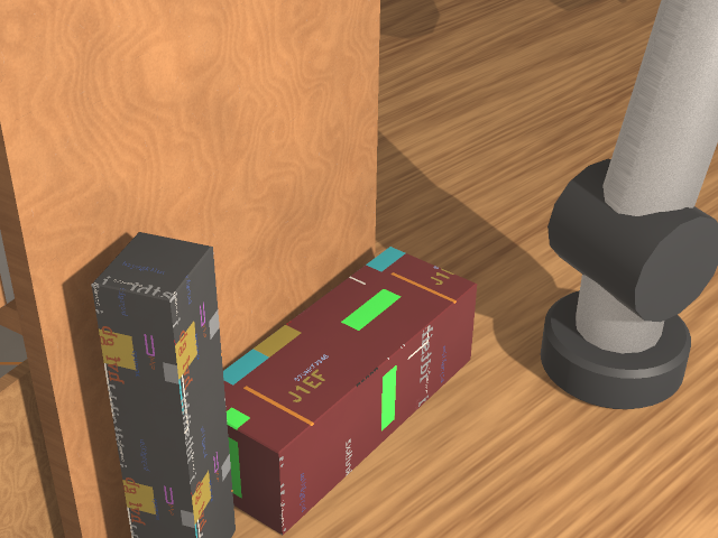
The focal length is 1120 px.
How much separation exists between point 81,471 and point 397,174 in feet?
1.599

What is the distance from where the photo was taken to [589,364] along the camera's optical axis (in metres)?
0.735

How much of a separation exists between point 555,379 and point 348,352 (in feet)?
0.528

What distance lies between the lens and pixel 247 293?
67.8 cm

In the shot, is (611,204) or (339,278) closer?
(611,204)

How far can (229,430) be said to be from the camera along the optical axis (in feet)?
2.098

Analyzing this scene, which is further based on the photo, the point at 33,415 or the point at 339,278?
the point at 339,278

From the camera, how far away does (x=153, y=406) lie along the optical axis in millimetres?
551

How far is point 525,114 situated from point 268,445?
22.80 inches

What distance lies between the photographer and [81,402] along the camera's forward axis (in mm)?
573

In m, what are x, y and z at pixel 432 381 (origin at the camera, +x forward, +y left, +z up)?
(0.750, -0.049, -0.076)

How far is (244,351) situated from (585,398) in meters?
0.233

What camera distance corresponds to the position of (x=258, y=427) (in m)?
0.635

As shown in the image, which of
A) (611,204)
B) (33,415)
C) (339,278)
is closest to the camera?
(33,415)

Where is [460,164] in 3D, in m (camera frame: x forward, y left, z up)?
(1.018, -0.093, 0.096)

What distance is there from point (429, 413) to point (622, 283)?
0.513 ft

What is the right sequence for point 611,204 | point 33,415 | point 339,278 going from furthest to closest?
point 339,278 → point 611,204 → point 33,415

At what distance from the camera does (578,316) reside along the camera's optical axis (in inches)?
29.89

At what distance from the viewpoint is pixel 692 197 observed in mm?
687

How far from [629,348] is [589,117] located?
41.2 centimetres

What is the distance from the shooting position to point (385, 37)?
1.247 m

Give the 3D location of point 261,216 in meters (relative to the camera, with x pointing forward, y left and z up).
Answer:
(0.664, 0.058, 0.031)
